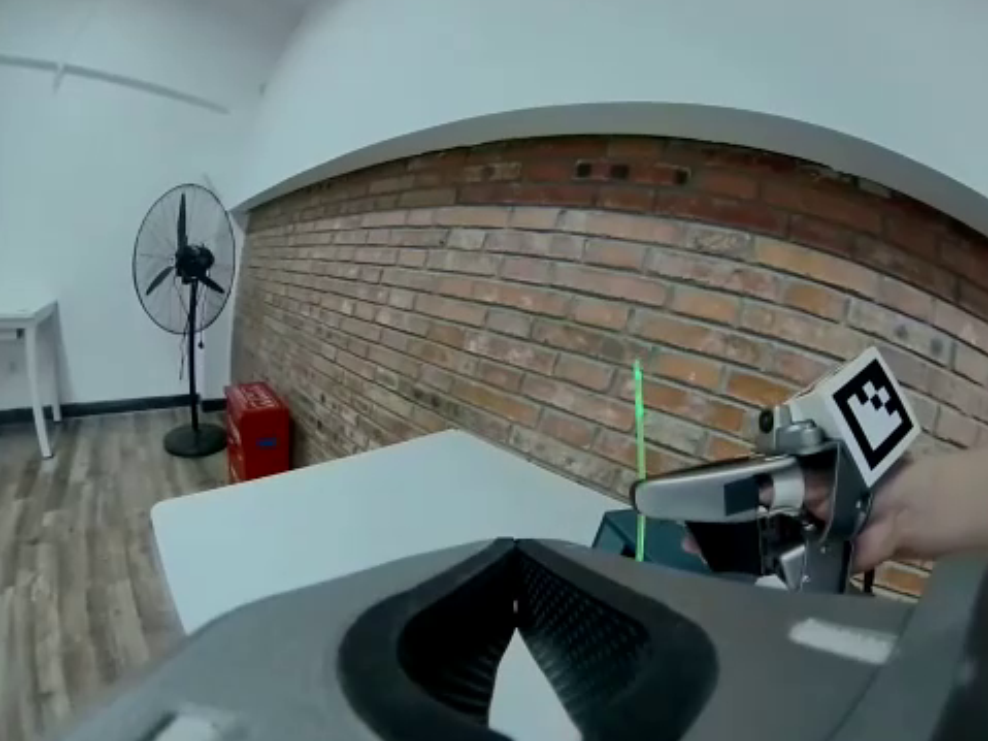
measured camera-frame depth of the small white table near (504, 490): 52.2 cm
